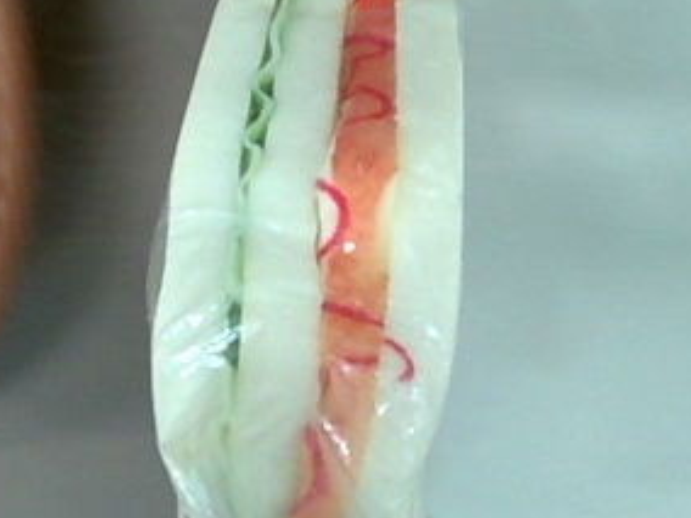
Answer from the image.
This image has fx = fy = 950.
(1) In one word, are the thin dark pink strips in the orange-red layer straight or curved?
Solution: Curved
(2) Which one's nearer, the point at [536, 40] or the point at [259, 310]? Answer in a sentence.
Solution: The point at [259, 310] is nearer.
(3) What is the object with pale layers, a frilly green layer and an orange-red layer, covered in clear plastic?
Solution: It is a sandwich in clear plastic wrap.
(4) What distance separates the sandwich located at [312, 300] from the camera? Round it. Tell me briefly.
Solution: About 0.13m from the camera.
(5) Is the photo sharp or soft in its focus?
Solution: The photo looks rather soft and slightly blurry.
(6) Which lies at a shorter distance from the camera: the point at [20, 74] or the point at [310, 426]? Tell me briefly.
Solution: Looks like the point at [310, 426].
